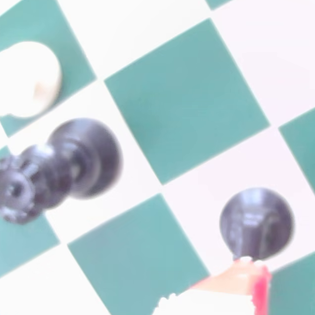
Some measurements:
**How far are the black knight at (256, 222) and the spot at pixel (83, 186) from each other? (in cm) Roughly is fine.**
It's about 5 centimetres.

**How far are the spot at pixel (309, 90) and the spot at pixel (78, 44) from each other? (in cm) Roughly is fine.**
It's about 7 centimetres.

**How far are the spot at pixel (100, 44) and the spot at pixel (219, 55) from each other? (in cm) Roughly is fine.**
It's about 4 centimetres.

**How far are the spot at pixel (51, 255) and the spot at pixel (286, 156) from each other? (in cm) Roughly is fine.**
It's about 8 centimetres.

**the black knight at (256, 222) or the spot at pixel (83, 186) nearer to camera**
The black knight at (256, 222), it seems.

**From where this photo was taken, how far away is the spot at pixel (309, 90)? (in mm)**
165 millimetres or so.

